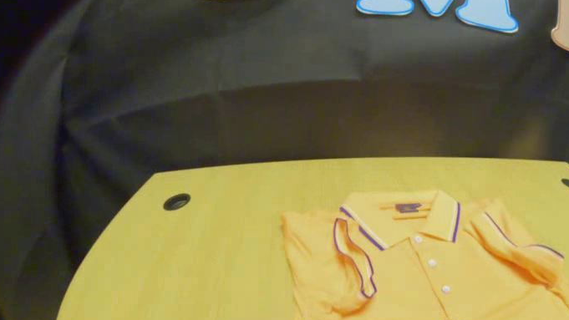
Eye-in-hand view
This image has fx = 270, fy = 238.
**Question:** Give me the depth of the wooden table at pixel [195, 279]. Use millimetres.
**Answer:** 296 mm.

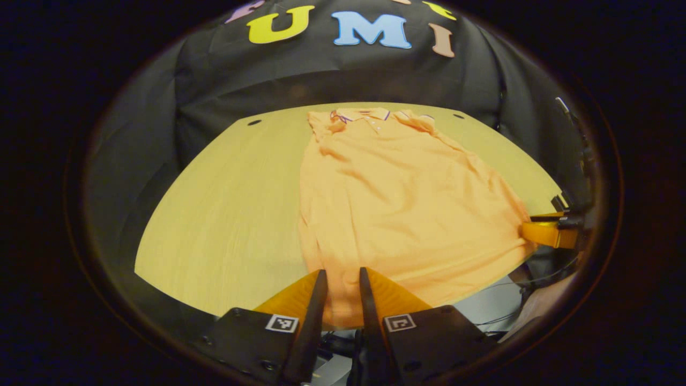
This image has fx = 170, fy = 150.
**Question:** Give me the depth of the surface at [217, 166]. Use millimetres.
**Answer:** 329 mm.

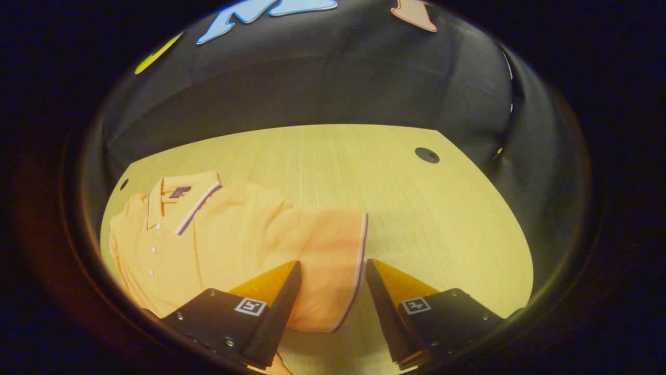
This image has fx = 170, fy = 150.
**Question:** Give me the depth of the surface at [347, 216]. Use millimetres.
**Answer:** 175 mm.

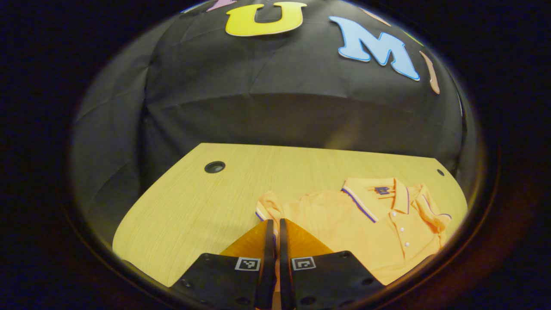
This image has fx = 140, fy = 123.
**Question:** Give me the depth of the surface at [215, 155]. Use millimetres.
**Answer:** 377 mm.

